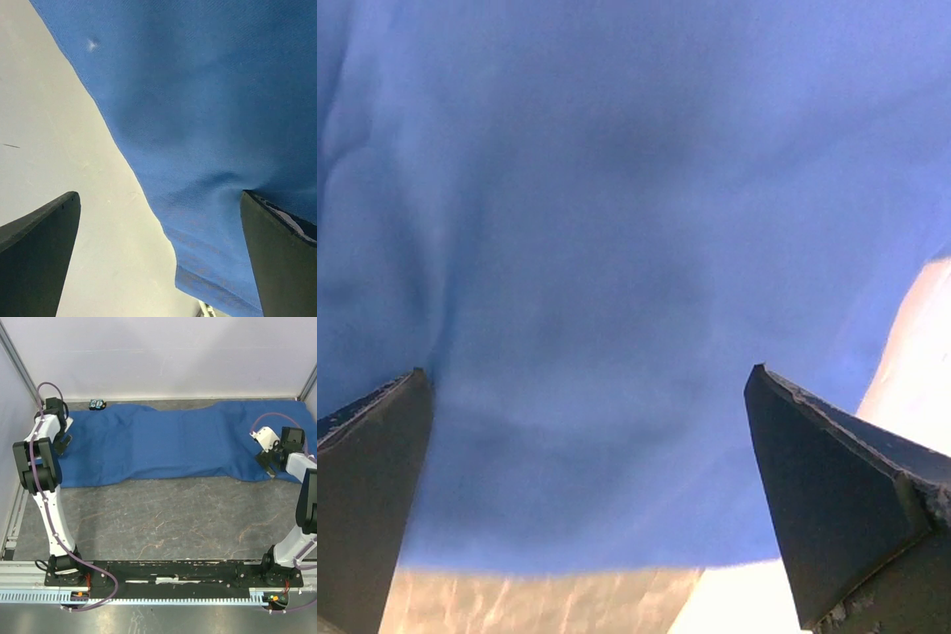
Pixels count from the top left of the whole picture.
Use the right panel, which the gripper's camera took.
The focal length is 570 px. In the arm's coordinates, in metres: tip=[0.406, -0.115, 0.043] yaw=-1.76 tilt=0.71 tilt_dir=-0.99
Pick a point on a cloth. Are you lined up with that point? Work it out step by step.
Cloth: at (564, 198)
Spot straight below the gripper: (535, 340)
Gap right in the picture ≈ 0.012 m
Gap up in the picture ≈ 0.041 m
Picture right, in the arm's axes = (cos(yaw), sin(yaw)) = (cos(-1.76), sin(-1.76)) = (-0.188, -0.982)
Picture up, in the arm's axes = (-sin(yaw), cos(yaw)) = (0.982, -0.188)
Move = gap right × picture right + gap up × picture up = 0.012 × (-0.188, -0.982) + 0.041 × (0.982, -0.188) = (0.038, -0.019) m
Target = tip + move = (0.406, -0.115) + (0.038, -0.019) = (0.444, -0.134) m
Length of the move = √(0.038² + (-0.019)²) = 0.042 m
Lined up (within 0.02 m)? 0.042 ≥ 0.02, so no
